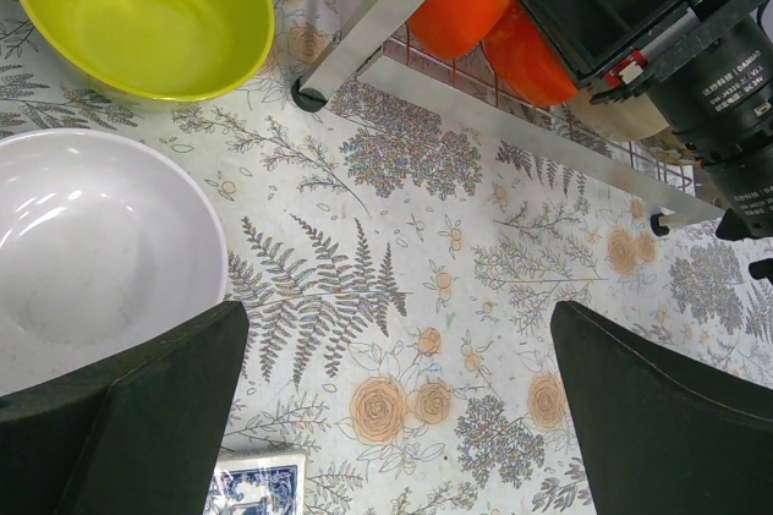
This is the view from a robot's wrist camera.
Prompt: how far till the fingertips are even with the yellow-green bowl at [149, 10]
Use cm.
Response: 19.5cm

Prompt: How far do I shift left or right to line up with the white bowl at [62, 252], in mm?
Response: left 156mm

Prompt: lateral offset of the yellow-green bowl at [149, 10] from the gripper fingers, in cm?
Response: left 13.9cm

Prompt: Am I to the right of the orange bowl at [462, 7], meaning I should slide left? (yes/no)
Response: no

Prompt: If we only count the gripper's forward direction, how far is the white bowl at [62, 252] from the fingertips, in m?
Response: 0.066m

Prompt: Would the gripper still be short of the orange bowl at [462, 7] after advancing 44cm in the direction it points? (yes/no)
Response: no

